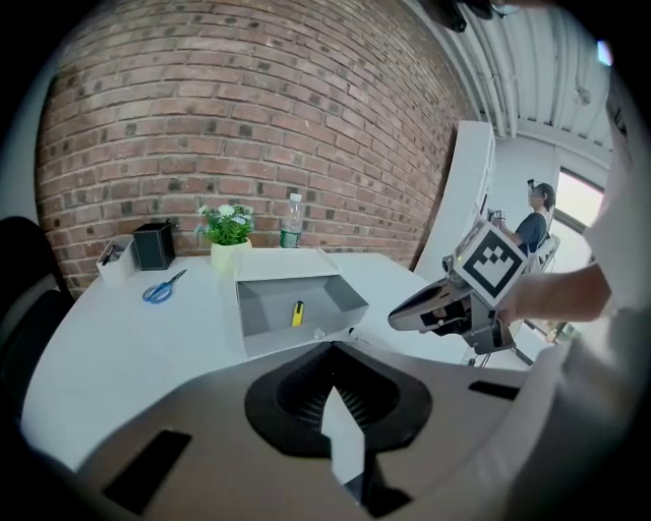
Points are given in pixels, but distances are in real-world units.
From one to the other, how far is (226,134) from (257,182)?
0.590 feet

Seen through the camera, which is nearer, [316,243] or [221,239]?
[221,239]

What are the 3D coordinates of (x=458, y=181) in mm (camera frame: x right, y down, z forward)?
(970, -606, 859)

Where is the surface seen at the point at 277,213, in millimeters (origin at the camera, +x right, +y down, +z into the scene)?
(-182, -180, 525)

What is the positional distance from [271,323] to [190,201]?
43.9cm

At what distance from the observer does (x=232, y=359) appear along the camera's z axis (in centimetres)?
19.2

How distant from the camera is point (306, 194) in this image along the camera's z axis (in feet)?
1.805

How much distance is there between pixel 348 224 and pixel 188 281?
0.651m

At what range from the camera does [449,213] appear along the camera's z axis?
954mm

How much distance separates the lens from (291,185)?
506mm

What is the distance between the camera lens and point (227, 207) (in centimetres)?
32.1

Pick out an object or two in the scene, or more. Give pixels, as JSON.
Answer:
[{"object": "black square pen pot", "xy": [154, 246]}]

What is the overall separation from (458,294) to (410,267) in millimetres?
1302

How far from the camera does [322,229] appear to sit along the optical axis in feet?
2.161

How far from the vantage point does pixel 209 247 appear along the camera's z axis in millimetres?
446

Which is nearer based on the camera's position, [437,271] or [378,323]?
[378,323]

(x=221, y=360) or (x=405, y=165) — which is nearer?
(x=221, y=360)

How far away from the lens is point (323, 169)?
1.752 feet
